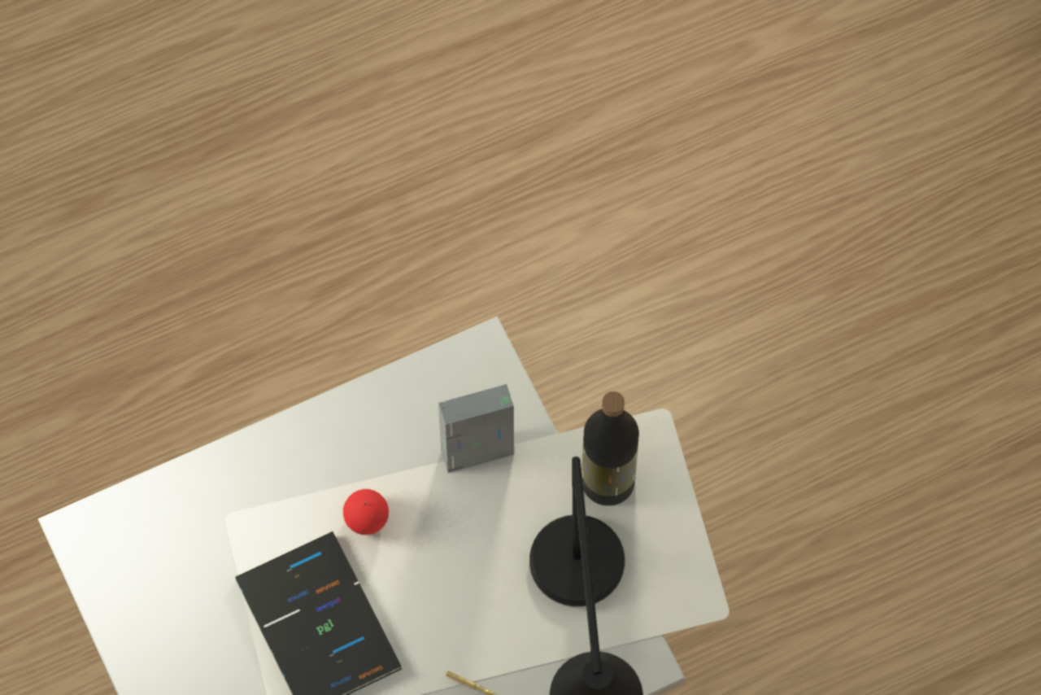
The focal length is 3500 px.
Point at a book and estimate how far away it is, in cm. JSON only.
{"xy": [318, 620], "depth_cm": 485.0}
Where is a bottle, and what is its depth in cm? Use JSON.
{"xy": [610, 452], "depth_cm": 475.1}
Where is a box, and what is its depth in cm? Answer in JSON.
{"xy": [476, 428], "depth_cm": 482.4}
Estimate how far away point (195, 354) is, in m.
5.87
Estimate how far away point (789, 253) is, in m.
5.94
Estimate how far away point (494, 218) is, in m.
5.96
